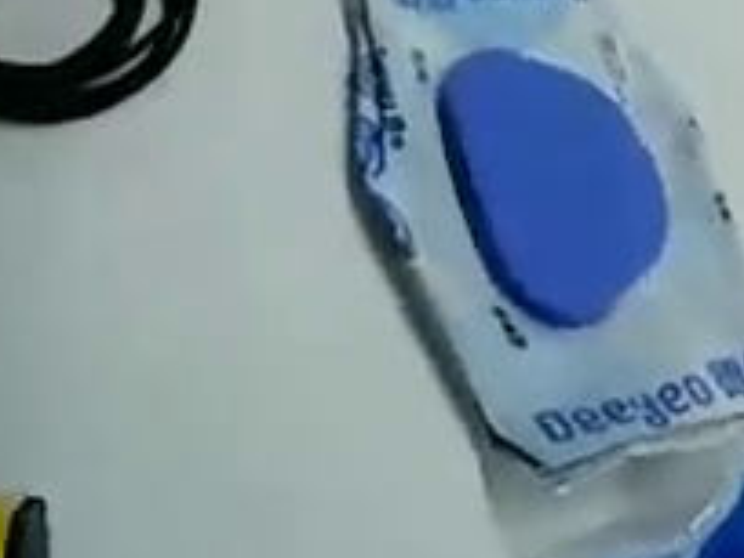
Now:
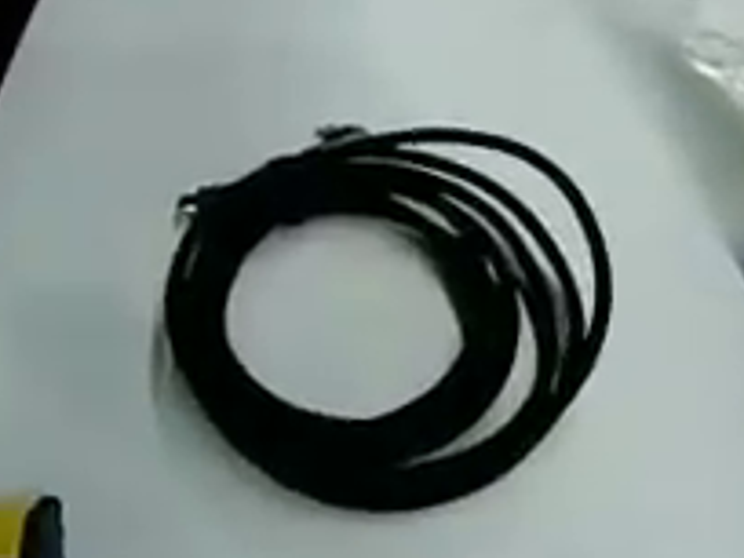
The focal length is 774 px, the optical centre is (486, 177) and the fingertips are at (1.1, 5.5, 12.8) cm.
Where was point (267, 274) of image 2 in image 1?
out of view
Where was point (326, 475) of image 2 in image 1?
[5, 100]
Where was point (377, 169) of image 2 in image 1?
out of view
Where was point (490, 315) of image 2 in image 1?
[132, 1]
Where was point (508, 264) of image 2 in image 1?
out of view
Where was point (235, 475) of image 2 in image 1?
out of view
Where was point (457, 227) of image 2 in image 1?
out of view
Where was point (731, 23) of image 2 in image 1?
out of view
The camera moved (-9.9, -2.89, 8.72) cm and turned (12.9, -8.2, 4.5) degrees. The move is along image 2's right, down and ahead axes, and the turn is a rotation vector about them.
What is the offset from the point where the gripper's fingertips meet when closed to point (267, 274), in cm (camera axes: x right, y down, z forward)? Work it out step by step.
Same point in image 1: out of view, so can't triangulate
Depth ≈ 21.0 cm
Right of the camera ≈ -6.2 cm
Down from the camera ≈ 2.7 cm
Offset = (right, down, depth) - fingertips = (-6.2, 2.7, 21.0) - (1.1, 5.5, 12.8) = (-7.3, -2.8, 8.2) cm
Between the fingers? no
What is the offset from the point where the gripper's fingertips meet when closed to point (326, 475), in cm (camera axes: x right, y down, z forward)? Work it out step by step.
Same point in image 1: (5, 100)
Lens distortion: too large to triangulate
Depth ≈ 15.9 cm
Right of the camera ≈ -3.5 cm
Down from the camera ≈ 6.6 cm
Offset = (right, down, depth) - fingertips = (-3.5, 6.6, 15.9) - (1.1, 5.5, 12.8) = (-4.6, 1.1, 3.1) cm
Between the fingers? no
